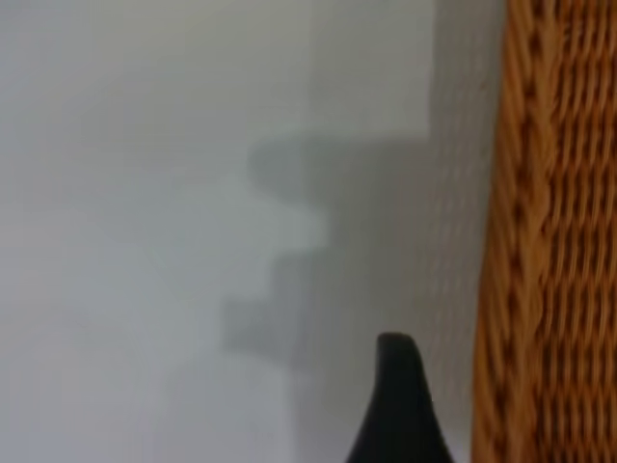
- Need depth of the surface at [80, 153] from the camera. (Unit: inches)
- Looks like 11.4 in.
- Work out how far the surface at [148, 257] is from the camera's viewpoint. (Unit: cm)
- It's roughly 28.8 cm from the lens.
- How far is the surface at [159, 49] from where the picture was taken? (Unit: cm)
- Looks like 28.3 cm.
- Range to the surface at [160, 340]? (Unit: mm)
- 289 mm, roughly.
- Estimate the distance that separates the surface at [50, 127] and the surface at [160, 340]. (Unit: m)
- ~0.117 m
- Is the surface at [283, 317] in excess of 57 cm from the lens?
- no
